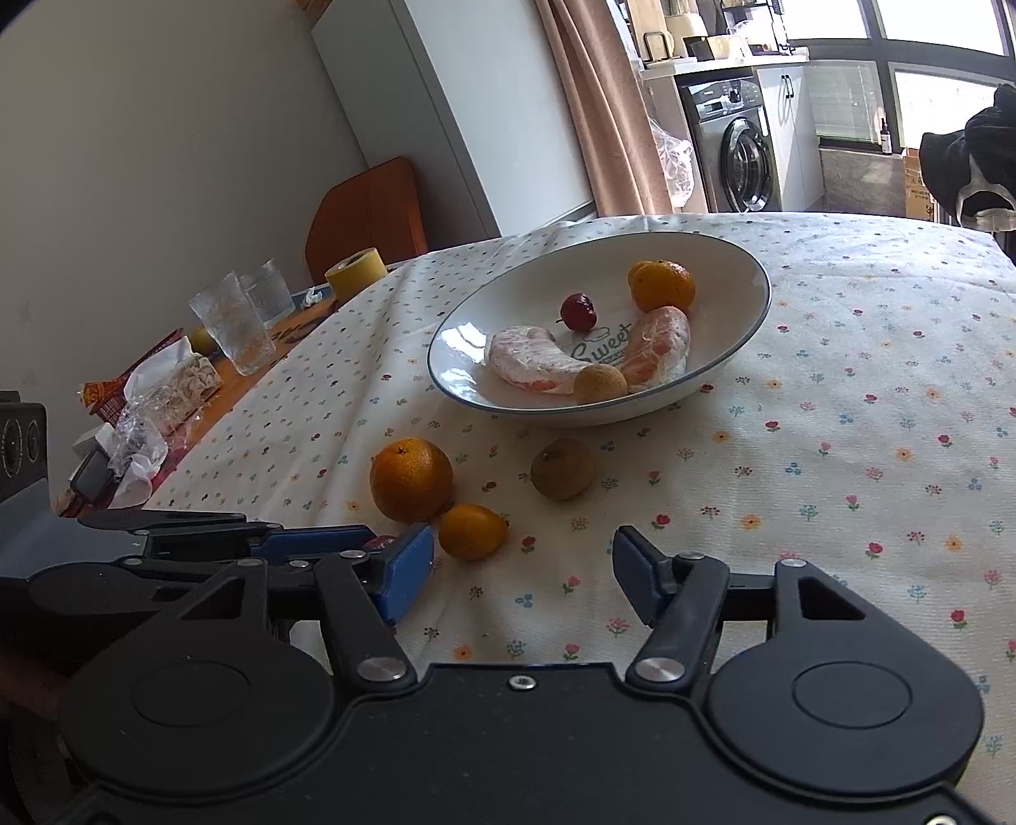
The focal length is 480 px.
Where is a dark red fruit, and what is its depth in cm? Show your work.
Location: (576, 310)
Opposite edges: (570, 295), (584, 332)
Span in the image = √((584 − 570)² + (332 − 295)²) = 40 px
True span ≈ 2.6 cm
Depth = focal length × true span / span in the image = 480 × 2.6 / 40 = 31.2 cm
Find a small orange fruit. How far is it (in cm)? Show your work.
Location: (411, 474)
Opposite edges: (369, 480), (452, 480)
Span in the image = 452 − 369 = 83 px
True span ≈ 4.0 cm
Depth = focal length × true span / span in the image = 480 × 4.0 / 83 = 23.1 cm
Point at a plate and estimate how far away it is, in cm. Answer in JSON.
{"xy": [731, 282], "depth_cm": 25.7}
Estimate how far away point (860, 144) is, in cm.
175.8
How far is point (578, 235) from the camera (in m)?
0.459
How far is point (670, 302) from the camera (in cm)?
26.9
